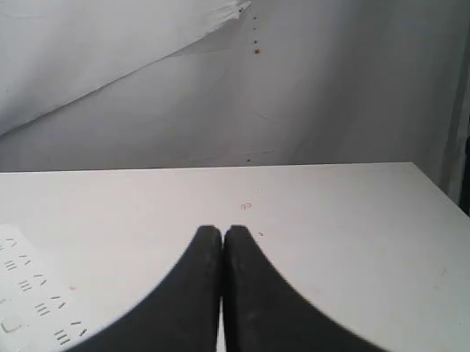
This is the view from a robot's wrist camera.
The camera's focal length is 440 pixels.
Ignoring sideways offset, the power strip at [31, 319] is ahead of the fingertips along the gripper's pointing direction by 7.7 in.
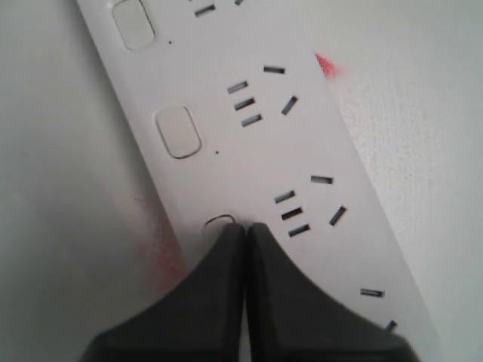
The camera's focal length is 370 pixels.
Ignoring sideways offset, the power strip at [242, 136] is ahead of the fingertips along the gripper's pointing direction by 1.0 in.
